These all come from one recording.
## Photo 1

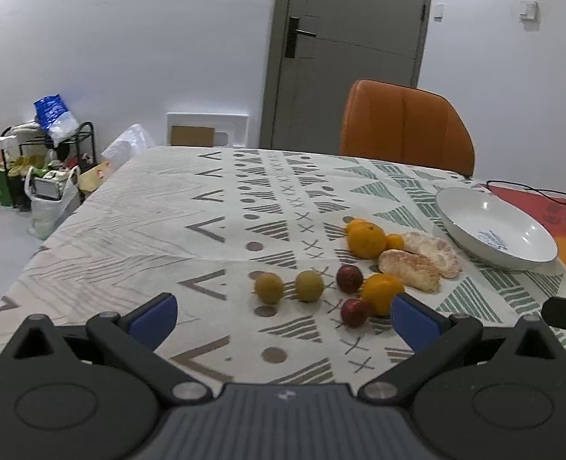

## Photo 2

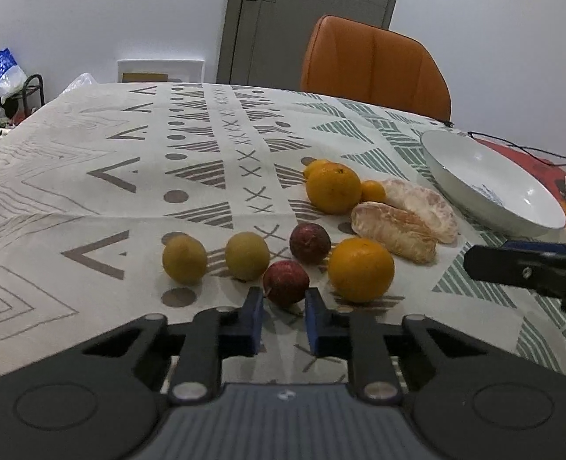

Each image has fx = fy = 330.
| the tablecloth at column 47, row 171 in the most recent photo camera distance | 9 inches |
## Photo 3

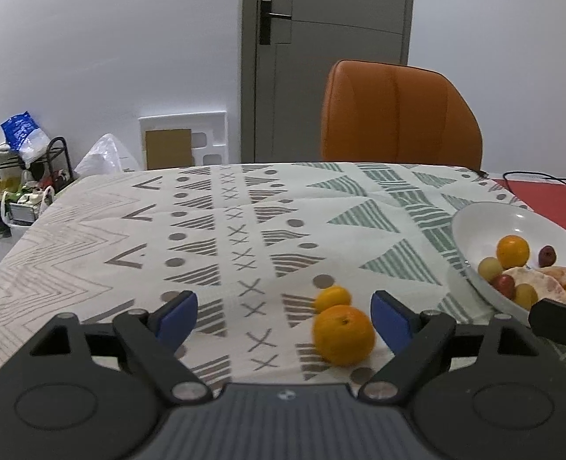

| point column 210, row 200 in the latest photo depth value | 15 inches |
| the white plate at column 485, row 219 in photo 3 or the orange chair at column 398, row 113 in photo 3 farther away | the orange chair |
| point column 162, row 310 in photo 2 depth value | 6 inches |
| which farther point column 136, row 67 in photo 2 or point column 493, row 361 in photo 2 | point column 136, row 67 in photo 2 |
